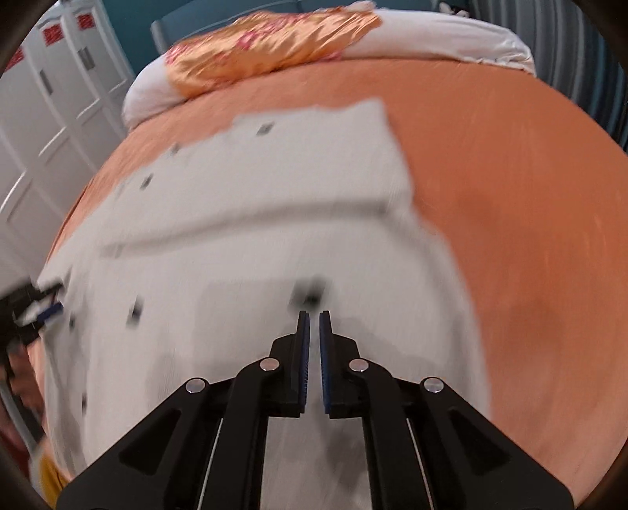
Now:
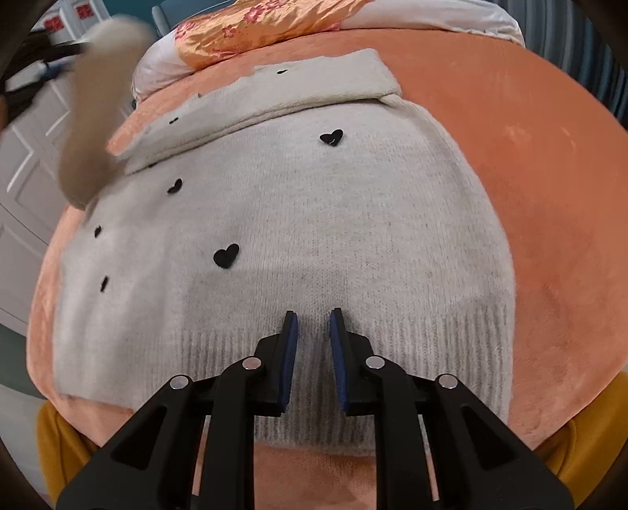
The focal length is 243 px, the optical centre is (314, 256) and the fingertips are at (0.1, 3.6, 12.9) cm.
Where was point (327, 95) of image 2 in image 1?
[313, 196]
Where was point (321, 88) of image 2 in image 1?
[308, 173]
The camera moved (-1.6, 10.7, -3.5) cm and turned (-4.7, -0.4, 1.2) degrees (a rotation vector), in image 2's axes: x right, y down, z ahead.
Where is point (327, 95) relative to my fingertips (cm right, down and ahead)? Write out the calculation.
Same point in image 1: (313, 196)
Lens distortion: too large to triangulate
Depth by eye ≈ 21.1 cm
Right of the camera ≈ 1.3 cm
Down from the camera ≈ -16.6 cm
Offset = (right, down, depth) - fingertips = (1.3, -16.6, 21.1) - (0.1, 3.6, 12.9) = (1.2, -20.2, 8.2) cm
Between the fingers? no
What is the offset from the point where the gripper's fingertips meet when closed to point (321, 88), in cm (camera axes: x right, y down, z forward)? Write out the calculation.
Same point in image 1: (308, 173)
Lens distortion: too large to triangulate
Depth by eye ≈ 22.3 cm
Right of the camera ≈ 0.7 cm
Down from the camera ≈ -18.7 cm
Offset = (right, down, depth) - fingertips = (0.7, -18.7, 22.3) - (0.1, 3.6, 12.9) = (0.6, -22.3, 9.4) cm
Between the fingers? no
